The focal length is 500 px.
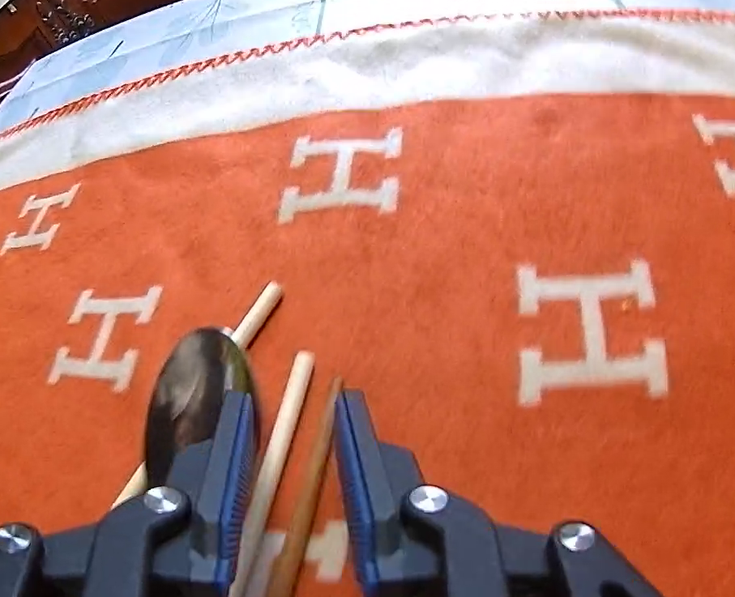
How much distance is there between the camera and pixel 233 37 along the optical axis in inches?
11.00

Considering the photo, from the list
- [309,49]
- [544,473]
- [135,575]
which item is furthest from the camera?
[309,49]

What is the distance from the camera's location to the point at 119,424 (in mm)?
152

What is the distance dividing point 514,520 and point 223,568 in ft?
0.25

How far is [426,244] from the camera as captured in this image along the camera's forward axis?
0.16 metres

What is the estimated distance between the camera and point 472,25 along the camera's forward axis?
0.22 m

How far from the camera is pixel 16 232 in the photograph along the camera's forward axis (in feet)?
0.74

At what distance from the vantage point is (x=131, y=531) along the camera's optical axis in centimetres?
6.7

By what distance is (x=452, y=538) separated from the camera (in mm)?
73

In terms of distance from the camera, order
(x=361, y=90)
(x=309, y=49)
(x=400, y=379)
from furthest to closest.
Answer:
(x=309, y=49)
(x=361, y=90)
(x=400, y=379)

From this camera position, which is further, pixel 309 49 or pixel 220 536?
pixel 309 49

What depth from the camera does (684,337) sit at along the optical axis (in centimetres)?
12.7

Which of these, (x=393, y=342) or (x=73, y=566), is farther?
(x=393, y=342)

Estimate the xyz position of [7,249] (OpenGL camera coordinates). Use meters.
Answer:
(-0.196, 0.025, -0.220)

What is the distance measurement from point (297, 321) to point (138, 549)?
0.333ft

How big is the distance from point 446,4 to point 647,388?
0.750 feet

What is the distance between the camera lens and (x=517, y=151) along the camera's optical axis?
0.18 metres

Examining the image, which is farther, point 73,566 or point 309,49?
point 309,49

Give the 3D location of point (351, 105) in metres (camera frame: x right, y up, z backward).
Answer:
(-0.006, 0.085, -0.209)

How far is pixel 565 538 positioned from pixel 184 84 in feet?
0.93

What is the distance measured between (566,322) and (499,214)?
4.5cm

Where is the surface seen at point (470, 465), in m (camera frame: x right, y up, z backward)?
(0.028, -0.044, -0.125)

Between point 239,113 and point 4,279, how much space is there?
15.2cm
